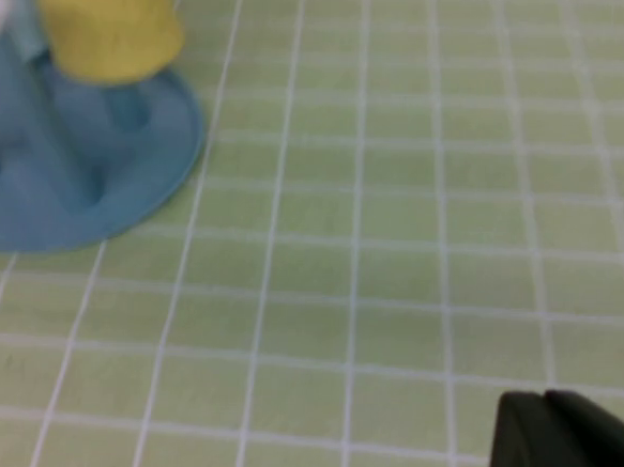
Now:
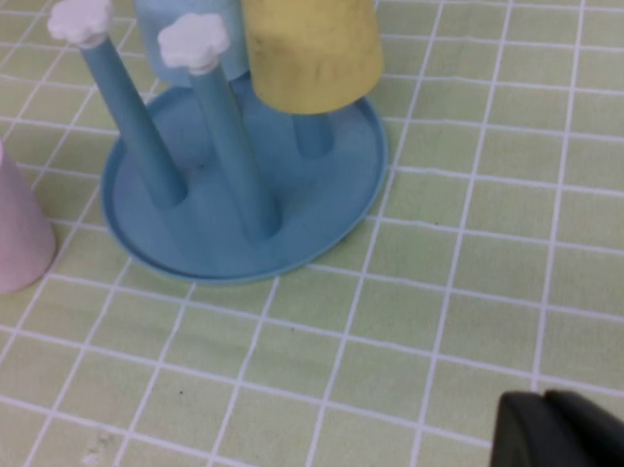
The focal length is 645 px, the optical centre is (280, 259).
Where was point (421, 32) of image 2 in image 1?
[224, 15]
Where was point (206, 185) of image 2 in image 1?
[21, 160]
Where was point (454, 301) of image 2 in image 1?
[276, 250]
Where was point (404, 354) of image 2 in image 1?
[232, 296]
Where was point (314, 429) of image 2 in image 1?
[151, 374]
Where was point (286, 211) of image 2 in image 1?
[108, 179]
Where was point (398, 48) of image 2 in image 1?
[205, 32]
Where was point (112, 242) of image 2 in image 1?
out of view
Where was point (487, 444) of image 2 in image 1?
[312, 362]
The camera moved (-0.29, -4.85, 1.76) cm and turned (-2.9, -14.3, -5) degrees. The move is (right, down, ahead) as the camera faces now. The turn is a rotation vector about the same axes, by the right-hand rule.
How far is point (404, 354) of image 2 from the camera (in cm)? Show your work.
Same point in image 1: (232, 296)
Lens distortion: small
With the camera's turn undone = (232, 296) rotated by (2.9, 14.3, 5) degrees = (392, 266)
Parallax in y = 266 − 354 = -88 px
Pixels from centre = 266 − 259 = 7 px
Depth = (focal length × move down − pixels from centre × move ahead) ÷ parallax = (645 × (-4.85) − 7 × 1.76) ÷ (-88) = (-3128.25 − 12.32) ÷ (-88) = -3140.57 ÷ (-88) = 35.7 cm
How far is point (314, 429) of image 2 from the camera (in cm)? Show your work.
Same point in image 1: (151, 374)
Lens distortion: small
With the camera's turn undone = (151, 374) rotated by (2.9, 14.3, 5) degrees = (306, 334)
Parallax in y = 334 − 429 = -95 px
Pixels from centre = 334 − 259 = 75 px
Depth = (focal length × move down − pixels from centre × move ahead) ÷ parallax = (645 × (-4.85) − 75 × 1.76) ÷ (-95) = (-3128.25 − 132) ÷ (-95) = -3260.25 ÷ (-95) = 34.3 cm
